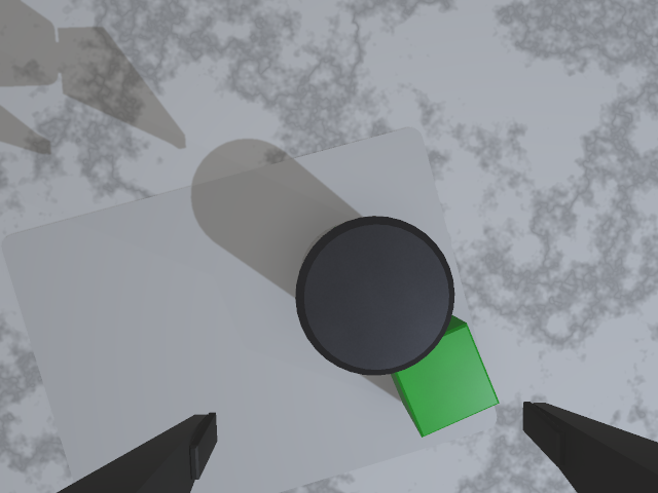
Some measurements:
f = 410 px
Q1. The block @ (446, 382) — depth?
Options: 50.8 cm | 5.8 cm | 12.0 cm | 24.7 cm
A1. 24.7 cm

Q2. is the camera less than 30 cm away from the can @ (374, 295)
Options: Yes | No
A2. Yes

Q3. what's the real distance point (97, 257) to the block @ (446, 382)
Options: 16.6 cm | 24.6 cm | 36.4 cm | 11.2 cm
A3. 24.6 cm

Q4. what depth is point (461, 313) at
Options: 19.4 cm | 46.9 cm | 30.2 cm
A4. 30.2 cm

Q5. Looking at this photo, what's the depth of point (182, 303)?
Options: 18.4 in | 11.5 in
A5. 11.5 in

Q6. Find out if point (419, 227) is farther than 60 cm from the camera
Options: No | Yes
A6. No

